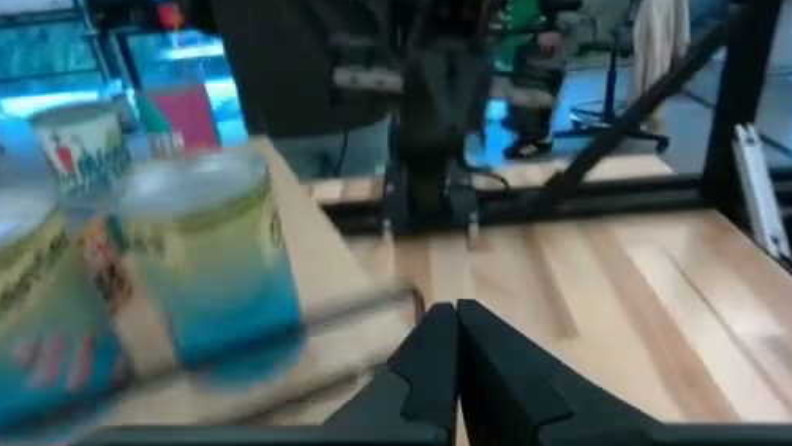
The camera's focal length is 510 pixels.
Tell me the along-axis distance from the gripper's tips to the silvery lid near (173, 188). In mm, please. 108mm
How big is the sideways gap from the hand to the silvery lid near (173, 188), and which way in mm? 107mm to the left
